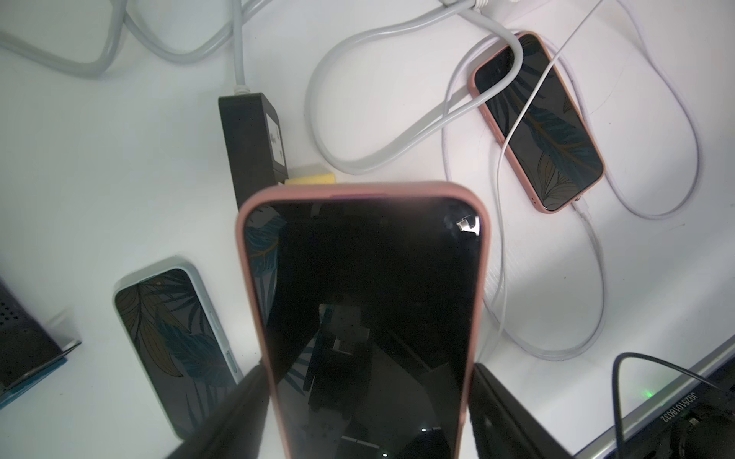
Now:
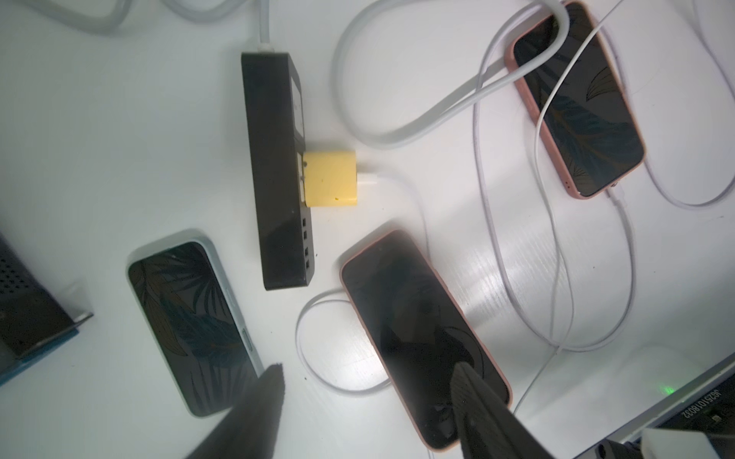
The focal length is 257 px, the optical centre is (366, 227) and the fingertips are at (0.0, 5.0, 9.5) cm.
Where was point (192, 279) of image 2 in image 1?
[186, 298]
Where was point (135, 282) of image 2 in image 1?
[126, 306]
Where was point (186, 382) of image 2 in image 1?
[179, 403]
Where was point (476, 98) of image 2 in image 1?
[444, 122]
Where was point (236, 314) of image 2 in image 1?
[220, 336]
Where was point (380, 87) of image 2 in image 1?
[353, 117]
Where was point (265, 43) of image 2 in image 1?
[241, 85]
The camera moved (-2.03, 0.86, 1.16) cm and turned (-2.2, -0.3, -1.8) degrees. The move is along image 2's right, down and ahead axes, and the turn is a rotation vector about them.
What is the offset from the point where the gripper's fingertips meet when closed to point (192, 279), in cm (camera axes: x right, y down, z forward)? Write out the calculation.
In image 1: (186, 298)
Lens distortion: small
With the camera's turn undone = (186, 298) rotated by (2.2, 0.3, 1.8) degrees = (188, 282)
Disparity in x = 188 - 192 = -4 px, too small to triangulate
Depth by eye ≈ 22.1 cm
Right of the camera ≈ -15.0 cm
Down from the camera ≈ 4.2 cm
From the fingertips = (right, down, depth) - fingertips = (-15.0, 4.2, 22.1) - (0.0, 5.0, 9.5) = (-15.0, -0.8, 12.6) cm
Between the fingers? no
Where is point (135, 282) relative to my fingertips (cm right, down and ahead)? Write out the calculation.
In image 1: (126, 306)
Lens distortion: small, but non-square pixels can throw off triangulation
Depth by eye ≈ 21.8 cm
Right of the camera ≈ -19.6 cm
Down from the camera ≈ 4.4 cm
From the fingertips = (right, down, depth) - fingertips = (-19.6, 4.4, 21.8) - (0.0, 5.0, 9.5) = (-19.6, -0.6, 12.3) cm
Between the fingers? no
